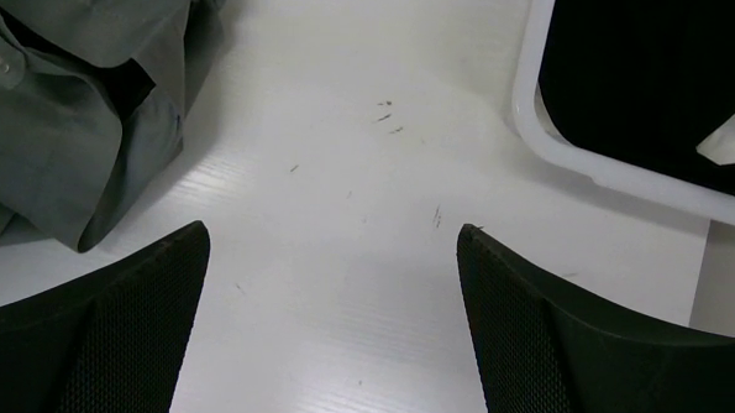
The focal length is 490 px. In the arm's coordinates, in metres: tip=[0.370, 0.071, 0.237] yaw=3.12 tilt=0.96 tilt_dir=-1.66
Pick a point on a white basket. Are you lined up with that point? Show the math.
White basket: pixel (624, 177)
Where the gripper would land if lowered straight down: (314, 220)
Offset right in the image ≈ 0.185 m
Offset up in the image ≈ 0.029 m
Image right, in the arm's axes = (cos(yaw), sin(yaw)) = (cos(3.12), sin(3.12)) = (-1.000, 0.022)
Image up, in the arm's axes = (-sin(yaw), cos(yaw)) = (-0.022, -1.000)
Move = offset right × image right + offset up × image up = 0.185 × (-1.000, 0.022) + 0.029 × (-0.022, -1.000) = (-0.186, -0.025) m
Target = tip + move = (0.370, 0.071) + (-0.186, -0.025) = (0.184, 0.046) m
Distance to move = √((-0.186)² + (-0.025)²) = 0.188 m
Lined up (within 0.02 m)? 0.188 ≥ 0.02, so no
